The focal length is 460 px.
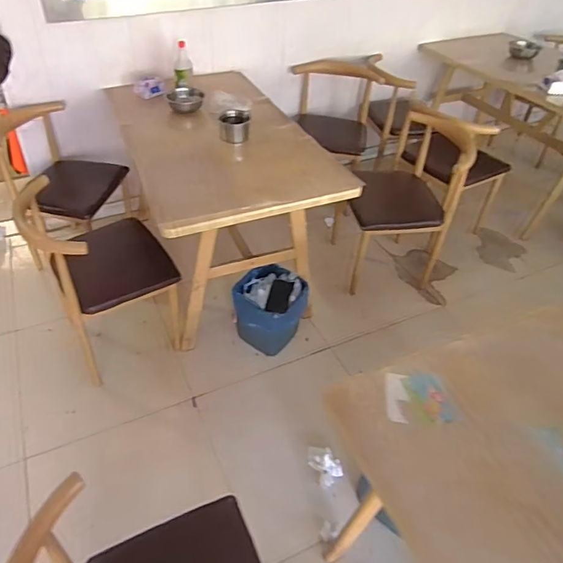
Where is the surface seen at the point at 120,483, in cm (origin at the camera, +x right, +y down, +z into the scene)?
(-51.4, 62.4, 144.9)

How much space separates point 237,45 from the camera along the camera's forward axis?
2.268m

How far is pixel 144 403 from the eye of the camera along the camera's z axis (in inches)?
65.63

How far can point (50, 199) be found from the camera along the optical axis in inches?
87.93

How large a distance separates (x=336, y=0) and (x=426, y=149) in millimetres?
1036

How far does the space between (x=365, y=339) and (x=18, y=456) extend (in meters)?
1.333

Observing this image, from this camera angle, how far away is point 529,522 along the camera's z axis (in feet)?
2.809

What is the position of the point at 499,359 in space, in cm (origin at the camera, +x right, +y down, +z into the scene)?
(47.0, 16.4, 109.2)

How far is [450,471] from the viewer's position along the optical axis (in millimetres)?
888

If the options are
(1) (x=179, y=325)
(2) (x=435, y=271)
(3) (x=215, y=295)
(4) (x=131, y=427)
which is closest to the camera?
(4) (x=131, y=427)

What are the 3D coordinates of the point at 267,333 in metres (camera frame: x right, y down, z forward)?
(-0.065, 0.188, 1.769)

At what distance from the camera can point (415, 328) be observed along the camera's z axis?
6.265ft

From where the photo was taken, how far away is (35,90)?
6.389 ft

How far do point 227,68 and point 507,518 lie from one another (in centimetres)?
219.8

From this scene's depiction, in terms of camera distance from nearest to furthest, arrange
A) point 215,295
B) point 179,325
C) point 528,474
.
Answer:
point 528,474
point 179,325
point 215,295

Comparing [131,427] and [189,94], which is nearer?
[131,427]

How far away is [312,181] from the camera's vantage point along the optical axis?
5.298 ft

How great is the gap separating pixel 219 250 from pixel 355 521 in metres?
1.010

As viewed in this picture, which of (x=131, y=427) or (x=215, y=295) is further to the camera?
(x=215, y=295)

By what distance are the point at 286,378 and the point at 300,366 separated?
0.078 m

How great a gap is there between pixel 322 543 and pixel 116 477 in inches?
25.71

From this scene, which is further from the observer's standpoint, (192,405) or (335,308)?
(335,308)

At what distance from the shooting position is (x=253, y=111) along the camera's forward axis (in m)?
1.903
